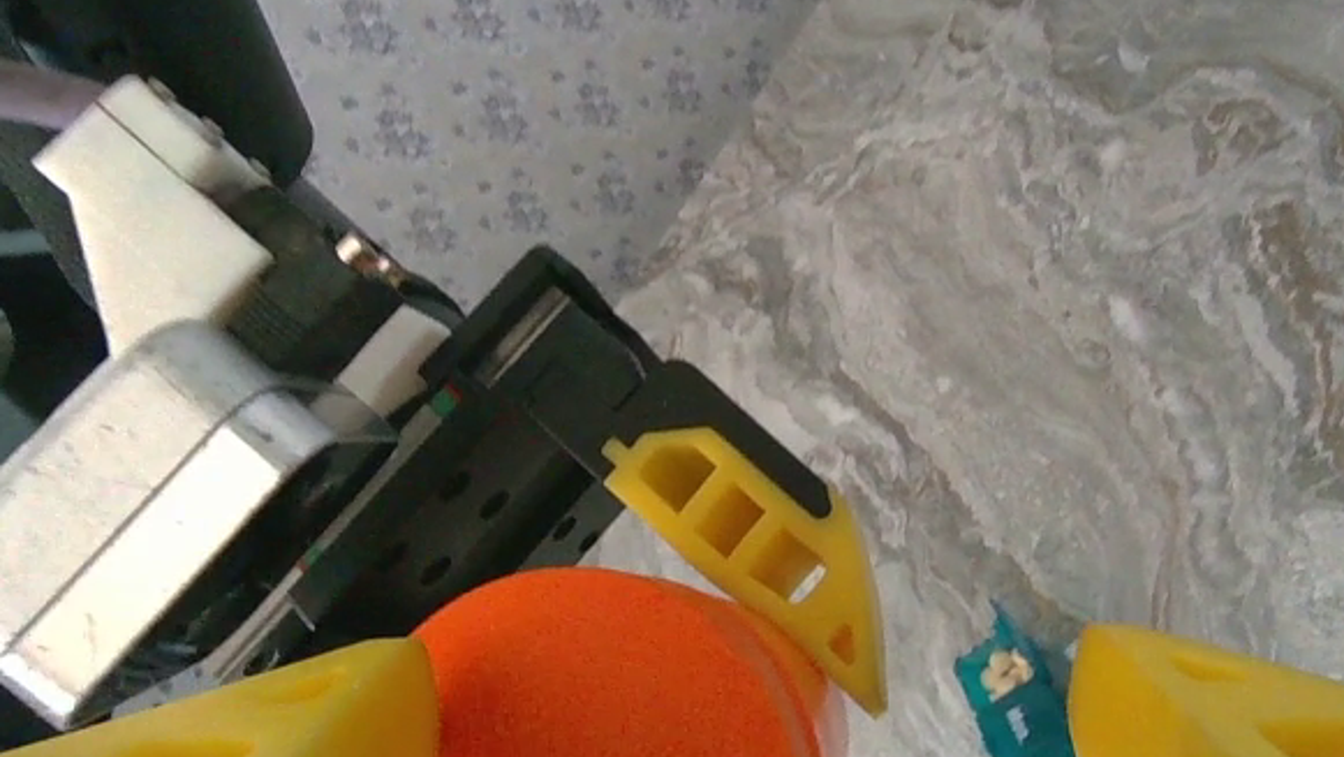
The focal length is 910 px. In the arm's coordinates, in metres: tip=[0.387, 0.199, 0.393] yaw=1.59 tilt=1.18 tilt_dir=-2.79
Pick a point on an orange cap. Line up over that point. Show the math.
Orange cap: at (639, 737)
Where the gripper would land: (753, 676)
Error right in the image: about -0.008 m
Error up in the image: about -0.006 m
Image right, in the arm's axes = (cos(yaw), sin(yaw)) = (cos(1.59), sin(1.59)) = (-0.019, 1.000)
Image up, in the arm's axes = (-sin(yaw), cos(yaw)) = (-1.000, -0.019)
Move = error right * image right + error up * image up = -0.008 * (-0.019, 1.000) + (-0.006) * (-1.000, -0.019) = (0.006, -0.008) m
New position = tip + move = (0.387, 0.199) + (0.006, -0.008) = (0.393, 0.191) m
Length of the move = sqrt(0.006^2 + (-0.008)^2) = 0.010 m
Lined up to begin with (within 0.02 m)? 0.010 < 0.02, so yes
